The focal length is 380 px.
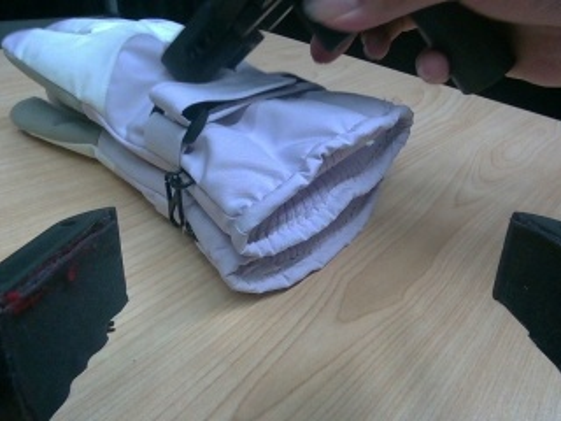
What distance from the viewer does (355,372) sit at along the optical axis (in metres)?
0.142

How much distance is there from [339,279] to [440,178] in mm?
135

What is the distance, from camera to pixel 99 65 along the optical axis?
197 millimetres

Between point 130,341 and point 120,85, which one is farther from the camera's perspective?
point 120,85

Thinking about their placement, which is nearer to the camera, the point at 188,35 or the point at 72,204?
the point at 188,35

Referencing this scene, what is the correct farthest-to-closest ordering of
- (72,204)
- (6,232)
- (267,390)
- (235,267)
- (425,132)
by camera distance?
(425,132) → (72,204) → (6,232) → (235,267) → (267,390)

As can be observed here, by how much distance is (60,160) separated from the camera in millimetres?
241

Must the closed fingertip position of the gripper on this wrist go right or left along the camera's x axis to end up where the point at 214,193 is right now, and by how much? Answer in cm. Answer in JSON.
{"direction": "left", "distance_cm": 3.3}

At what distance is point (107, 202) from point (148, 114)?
0.058 metres

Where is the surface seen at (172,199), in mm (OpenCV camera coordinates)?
(-50, -5, 174)

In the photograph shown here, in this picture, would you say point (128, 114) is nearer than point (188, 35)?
No

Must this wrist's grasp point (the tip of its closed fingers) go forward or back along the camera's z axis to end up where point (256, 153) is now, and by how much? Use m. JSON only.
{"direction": "forward", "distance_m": 0.043}

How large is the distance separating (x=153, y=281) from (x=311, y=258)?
7.3cm

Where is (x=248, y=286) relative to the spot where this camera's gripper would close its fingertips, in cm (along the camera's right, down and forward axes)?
(-2.1, 2.5, 4.7)

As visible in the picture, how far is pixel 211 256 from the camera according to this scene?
0.163 meters

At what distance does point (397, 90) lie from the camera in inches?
16.43

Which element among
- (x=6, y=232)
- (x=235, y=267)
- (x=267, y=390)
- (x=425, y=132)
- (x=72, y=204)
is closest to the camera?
(x=267, y=390)

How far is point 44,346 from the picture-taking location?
0.060m

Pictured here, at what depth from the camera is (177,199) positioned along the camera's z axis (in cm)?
17.1

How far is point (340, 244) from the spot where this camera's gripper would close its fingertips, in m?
0.086

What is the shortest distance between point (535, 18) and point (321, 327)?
14.1 centimetres

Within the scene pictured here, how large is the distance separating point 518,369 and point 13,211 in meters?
0.246

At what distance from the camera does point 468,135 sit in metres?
0.335

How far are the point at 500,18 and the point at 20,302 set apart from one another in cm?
17.2

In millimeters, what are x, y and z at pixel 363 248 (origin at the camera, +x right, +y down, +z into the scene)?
(44, 20, 201)

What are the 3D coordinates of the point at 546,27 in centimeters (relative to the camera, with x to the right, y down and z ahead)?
(10.2, -7.0, 14.7)

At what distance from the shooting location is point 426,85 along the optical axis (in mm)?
443
